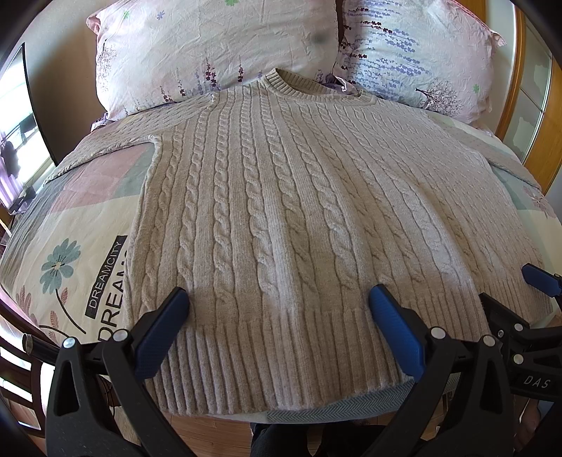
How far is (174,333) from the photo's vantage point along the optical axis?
3.27 inches

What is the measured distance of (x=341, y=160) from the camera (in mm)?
190

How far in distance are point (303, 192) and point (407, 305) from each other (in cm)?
10.4

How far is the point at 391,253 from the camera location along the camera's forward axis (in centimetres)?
12.2

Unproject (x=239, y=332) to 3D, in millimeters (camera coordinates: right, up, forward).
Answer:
(-20, -50, 96)

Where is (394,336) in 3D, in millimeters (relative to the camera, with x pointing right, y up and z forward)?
(49, -46, 76)

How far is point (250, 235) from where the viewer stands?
0.425ft

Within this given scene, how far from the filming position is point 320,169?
171 millimetres

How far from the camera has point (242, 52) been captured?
27.0 cm

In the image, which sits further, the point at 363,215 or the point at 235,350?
the point at 363,215

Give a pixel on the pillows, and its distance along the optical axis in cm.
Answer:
(218, 49), 25.8 cm

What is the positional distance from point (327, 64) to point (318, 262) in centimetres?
38.8

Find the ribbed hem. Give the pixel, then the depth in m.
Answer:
(281, 362), 0.085 m

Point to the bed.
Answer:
[70, 239]

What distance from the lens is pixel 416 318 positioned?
72 millimetres

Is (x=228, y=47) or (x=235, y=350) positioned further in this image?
(x=228, y=47)

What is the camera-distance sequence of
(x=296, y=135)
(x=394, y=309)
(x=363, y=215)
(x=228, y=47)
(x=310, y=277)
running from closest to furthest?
(x=394, y=309) < (x=310, y=277) < (x=363, y=215) < (x=296, y=135) < (x=228, y=47)

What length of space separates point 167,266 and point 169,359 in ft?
0.181

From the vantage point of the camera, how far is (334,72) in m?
0.334

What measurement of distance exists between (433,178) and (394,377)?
194 millimetres
